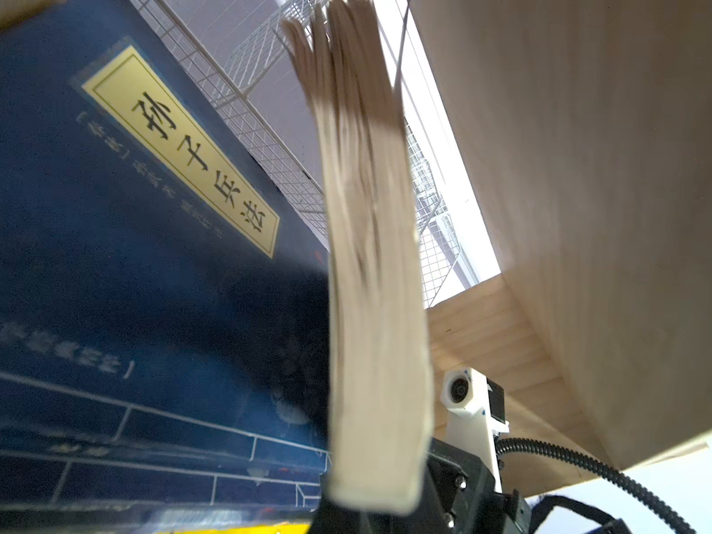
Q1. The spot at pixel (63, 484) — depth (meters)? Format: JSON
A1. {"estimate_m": 0.08}

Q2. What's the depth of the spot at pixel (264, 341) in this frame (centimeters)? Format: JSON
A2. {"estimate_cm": 14}

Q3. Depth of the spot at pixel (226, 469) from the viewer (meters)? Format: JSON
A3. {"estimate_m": 0.12}

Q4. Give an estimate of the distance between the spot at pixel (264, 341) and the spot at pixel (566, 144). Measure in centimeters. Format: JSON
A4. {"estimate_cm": 13}

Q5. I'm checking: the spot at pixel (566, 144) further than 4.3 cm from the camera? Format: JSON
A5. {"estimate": true}

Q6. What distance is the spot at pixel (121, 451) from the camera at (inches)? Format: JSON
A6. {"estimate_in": 4}

